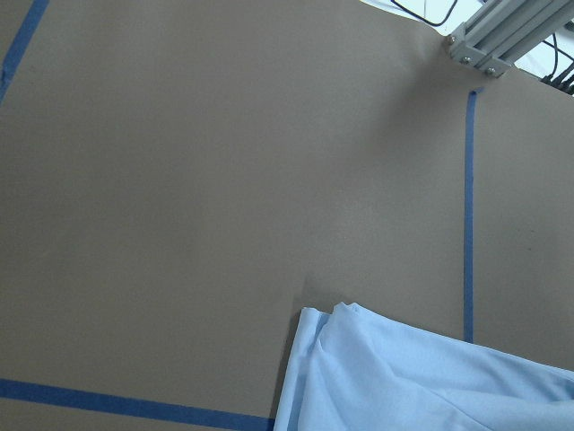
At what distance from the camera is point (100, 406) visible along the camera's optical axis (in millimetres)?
256

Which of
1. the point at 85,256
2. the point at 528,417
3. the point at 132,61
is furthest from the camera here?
the point at 528,417

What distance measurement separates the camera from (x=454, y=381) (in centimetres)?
33.9

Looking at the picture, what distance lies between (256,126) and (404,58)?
0.612ft

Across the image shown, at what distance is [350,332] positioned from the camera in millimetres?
319

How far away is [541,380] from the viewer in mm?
368

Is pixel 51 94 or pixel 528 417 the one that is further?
pixel 528 417

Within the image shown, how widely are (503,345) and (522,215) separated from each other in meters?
0.134

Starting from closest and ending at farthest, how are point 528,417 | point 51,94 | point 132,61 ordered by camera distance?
point 51,94 < point 132,61 < point 528,417

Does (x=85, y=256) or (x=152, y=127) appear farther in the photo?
(x=152, y=127)

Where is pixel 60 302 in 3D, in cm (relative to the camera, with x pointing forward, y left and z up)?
(26.5, 14.5, -5.4)

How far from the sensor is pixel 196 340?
28.6 centimetres

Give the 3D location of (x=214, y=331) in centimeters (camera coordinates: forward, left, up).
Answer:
(29.1, 5.1, -7.9)

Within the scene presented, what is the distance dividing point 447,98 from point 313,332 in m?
0.283

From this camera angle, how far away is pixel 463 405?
0.335 m

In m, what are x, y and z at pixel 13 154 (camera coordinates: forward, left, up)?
(0.281, 0.185, 0.043)

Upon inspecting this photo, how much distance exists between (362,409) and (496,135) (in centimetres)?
31.2

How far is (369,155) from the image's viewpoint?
0.379m

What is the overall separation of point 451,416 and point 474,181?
0.711ft

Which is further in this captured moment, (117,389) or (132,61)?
(132,61)

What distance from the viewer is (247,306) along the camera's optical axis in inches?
11.94

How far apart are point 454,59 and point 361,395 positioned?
0.355 m

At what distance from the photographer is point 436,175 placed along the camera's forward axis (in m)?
0.398
